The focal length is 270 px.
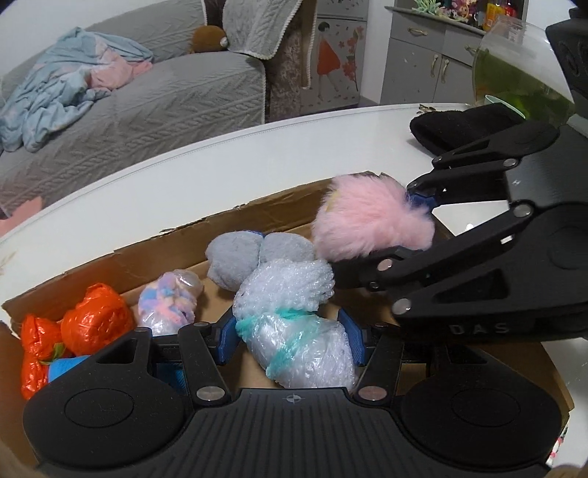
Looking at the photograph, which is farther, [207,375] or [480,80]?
[480,80]

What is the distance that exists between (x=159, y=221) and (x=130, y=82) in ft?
3.339

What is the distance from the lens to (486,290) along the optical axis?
0.227 feet

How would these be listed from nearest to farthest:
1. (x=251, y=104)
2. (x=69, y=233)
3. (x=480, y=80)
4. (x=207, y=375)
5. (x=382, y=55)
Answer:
(x=207, y=375), (x=69, y=233), (x=480, y=80), (x=251, y=104), (x=382, y=55)

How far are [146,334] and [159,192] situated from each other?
20.5 cm

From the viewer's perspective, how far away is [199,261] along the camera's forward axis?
0.585 feet

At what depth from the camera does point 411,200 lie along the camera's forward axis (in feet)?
0.455

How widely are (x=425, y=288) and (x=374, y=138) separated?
0.963ft

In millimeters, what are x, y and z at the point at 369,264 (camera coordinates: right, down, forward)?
(35, 8, 122)

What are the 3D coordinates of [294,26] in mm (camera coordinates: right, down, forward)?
(7, -840, 796)

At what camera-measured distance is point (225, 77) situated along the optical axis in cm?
82.1

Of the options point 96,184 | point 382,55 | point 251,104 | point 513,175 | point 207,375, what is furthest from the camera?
point 382,55

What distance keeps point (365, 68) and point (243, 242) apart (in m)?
1.619

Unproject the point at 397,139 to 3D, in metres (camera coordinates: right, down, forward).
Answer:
(0.140, -0.146, 0.332)

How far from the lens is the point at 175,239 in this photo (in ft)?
0.523

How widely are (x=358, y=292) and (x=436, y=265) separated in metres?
0.093

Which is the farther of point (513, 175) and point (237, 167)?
point (237, 167)

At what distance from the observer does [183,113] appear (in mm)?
822

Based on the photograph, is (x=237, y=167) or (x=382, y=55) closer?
(x=237, y=167)

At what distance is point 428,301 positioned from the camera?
0.082 meters

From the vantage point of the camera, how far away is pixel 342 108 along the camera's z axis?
1.450 m

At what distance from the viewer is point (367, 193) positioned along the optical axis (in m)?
0.132

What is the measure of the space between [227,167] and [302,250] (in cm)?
17.6
